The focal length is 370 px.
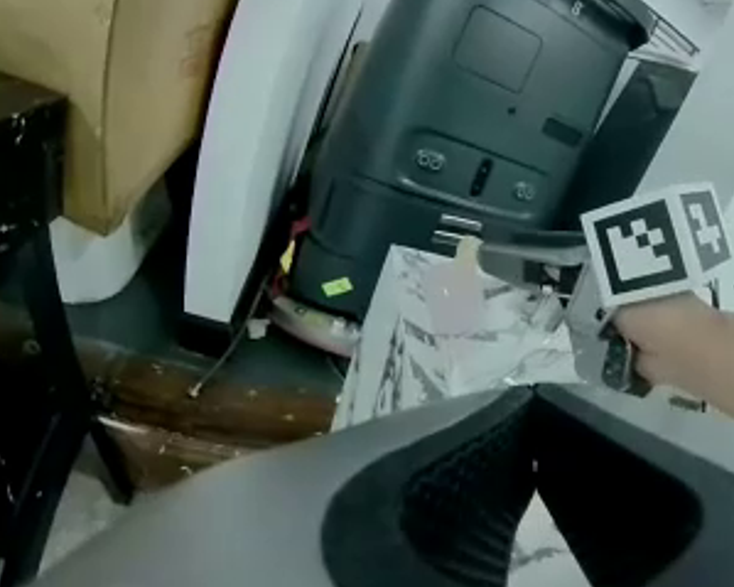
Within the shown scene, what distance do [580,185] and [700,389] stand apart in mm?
1020

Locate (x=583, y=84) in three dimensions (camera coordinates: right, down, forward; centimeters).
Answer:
(42.8, -44.2, 60.4)

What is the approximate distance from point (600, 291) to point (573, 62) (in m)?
0.648

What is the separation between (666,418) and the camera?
0.227 feet

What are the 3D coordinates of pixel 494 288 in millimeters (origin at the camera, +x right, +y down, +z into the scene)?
(168, -3, 484)

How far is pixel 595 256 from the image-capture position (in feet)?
0.670

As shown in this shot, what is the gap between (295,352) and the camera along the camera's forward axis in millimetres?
987

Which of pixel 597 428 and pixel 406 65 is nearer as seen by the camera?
pixel 597 428

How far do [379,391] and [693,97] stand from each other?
0.841 m

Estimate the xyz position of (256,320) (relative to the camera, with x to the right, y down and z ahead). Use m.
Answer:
(-0.281, 0.071, 1.018)

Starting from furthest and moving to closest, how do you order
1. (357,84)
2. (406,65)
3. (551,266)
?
(357,84)
(406,65)
(551,266)

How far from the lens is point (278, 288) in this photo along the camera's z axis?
0.960 meters

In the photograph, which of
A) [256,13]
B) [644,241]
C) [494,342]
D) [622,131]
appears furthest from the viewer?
[622,131]

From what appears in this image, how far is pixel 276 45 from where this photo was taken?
20.53 inches

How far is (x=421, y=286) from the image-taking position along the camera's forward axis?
417mm

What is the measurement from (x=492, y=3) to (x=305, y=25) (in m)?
0.338

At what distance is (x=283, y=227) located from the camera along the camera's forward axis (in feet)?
4.157

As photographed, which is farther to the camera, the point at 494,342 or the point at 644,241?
the point at 494,342

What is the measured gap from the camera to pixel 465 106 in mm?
637

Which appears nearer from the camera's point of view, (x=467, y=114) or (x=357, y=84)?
(x=467, y=114)

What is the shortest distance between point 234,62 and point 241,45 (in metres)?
0.029

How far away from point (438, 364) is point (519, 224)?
0.601 metres

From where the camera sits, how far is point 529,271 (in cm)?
27.5
